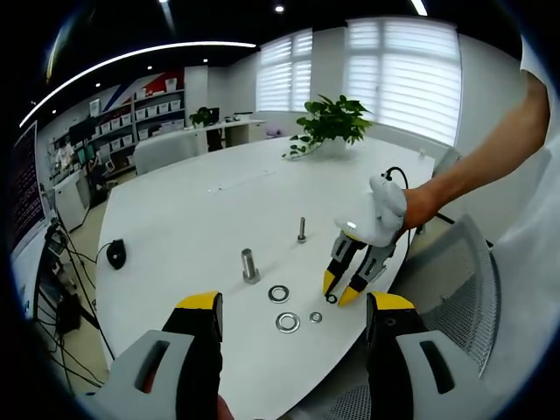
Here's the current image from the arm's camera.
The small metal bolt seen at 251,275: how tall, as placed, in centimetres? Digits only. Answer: 6.6
